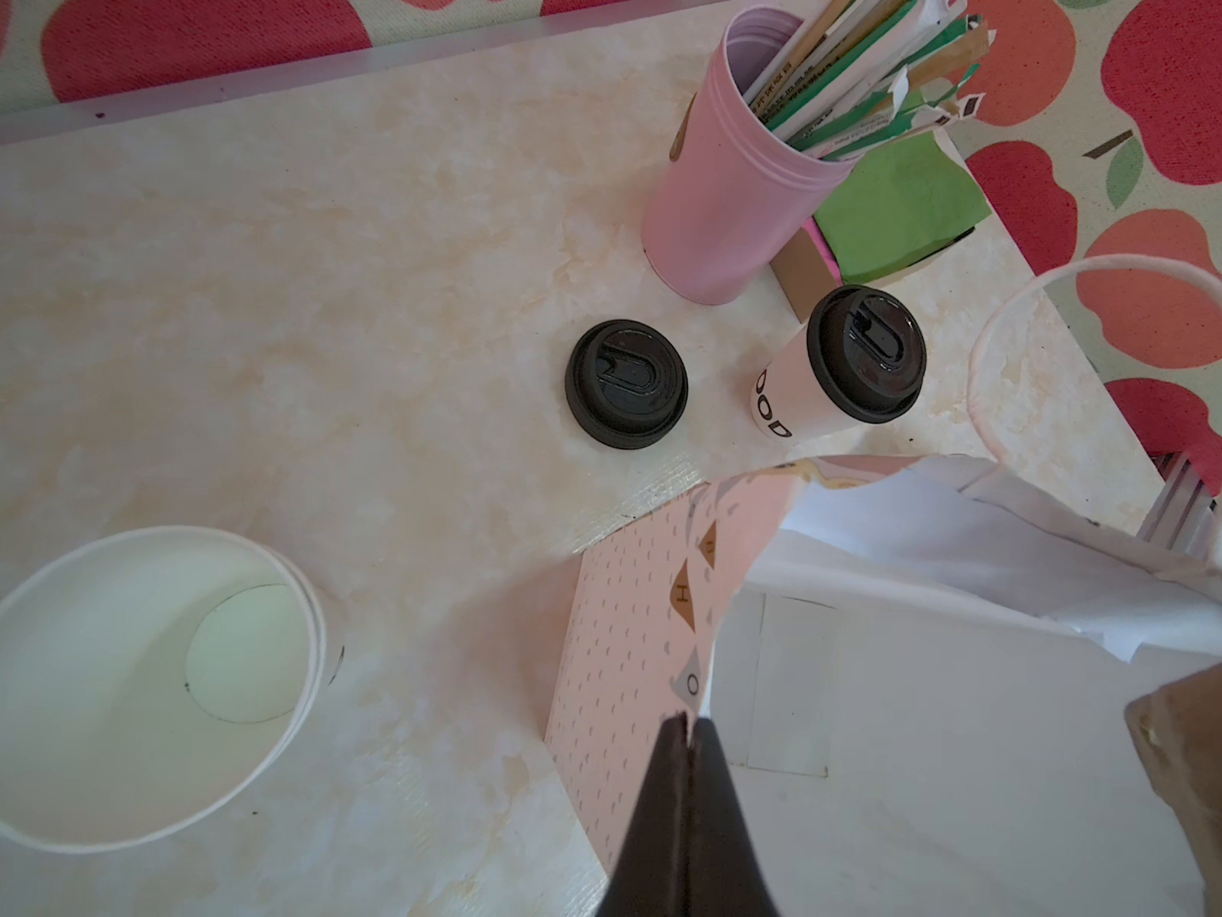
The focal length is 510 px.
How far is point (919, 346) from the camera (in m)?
0.341
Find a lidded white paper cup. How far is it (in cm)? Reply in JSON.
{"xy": [837, 373], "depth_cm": 32.3}
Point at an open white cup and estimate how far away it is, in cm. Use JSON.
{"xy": [138, 682], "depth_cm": 21.0}
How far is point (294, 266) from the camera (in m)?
0.321
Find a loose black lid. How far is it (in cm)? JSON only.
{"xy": [627, 383], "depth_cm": 35.9}
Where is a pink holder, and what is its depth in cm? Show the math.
Position in the image: (726, 189)
Edges: (682, 131), (828, 195)
Size in pixels = √((828 - 682)² + (195 - 131)²) = 159 px
Actual size ≈ 10.1 cm
Distance from the camera = focal length · actual size / size in pixels = 510 · 10.1 / 159 = 32.4 cm
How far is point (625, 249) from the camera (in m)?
0.416
